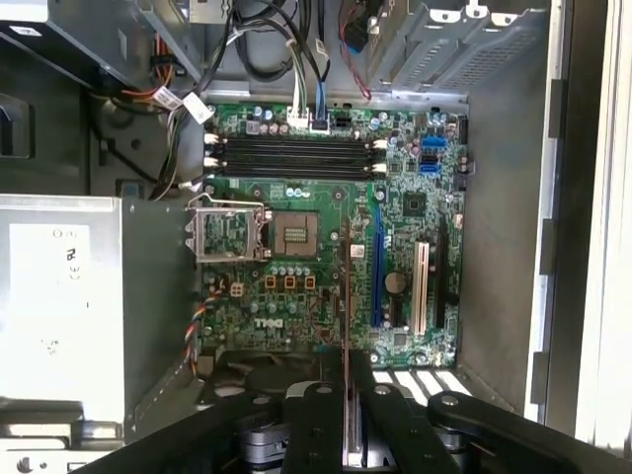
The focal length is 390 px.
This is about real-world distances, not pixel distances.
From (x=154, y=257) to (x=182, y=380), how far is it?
10.8 centimetres

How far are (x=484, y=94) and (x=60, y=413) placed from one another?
38.6cm

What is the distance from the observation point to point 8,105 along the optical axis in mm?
213

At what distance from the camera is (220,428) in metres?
0.10

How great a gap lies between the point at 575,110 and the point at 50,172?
36.6cm

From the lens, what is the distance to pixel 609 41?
204 mm

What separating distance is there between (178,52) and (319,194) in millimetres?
161

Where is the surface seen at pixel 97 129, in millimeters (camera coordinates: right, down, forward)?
(-202, -102, 356)

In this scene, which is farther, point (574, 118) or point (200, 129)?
point (200, 129)

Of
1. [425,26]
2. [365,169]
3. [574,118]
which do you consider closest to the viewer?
[574,118]

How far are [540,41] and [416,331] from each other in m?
0.25

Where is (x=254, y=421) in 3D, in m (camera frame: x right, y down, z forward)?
(-0.016, 0.047, 0.101)

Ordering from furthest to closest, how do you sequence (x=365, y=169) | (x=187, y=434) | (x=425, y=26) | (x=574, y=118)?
(x=365, y=169)
(x=425, y=26)
(x=574, y=118)
(x=187, y=434)

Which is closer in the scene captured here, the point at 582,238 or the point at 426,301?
the point at 582,238

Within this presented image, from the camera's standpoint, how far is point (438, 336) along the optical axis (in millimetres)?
375

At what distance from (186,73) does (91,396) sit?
0.27 meters

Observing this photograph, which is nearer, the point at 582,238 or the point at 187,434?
the point at 187,434

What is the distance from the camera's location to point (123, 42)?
0.957 feet

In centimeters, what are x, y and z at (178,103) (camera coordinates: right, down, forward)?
(-11.3, -11.2, 31.6)

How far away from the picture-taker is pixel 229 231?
361 mm

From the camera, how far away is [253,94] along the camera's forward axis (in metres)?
0.36

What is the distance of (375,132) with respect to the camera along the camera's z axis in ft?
1.17

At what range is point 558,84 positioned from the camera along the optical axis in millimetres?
212
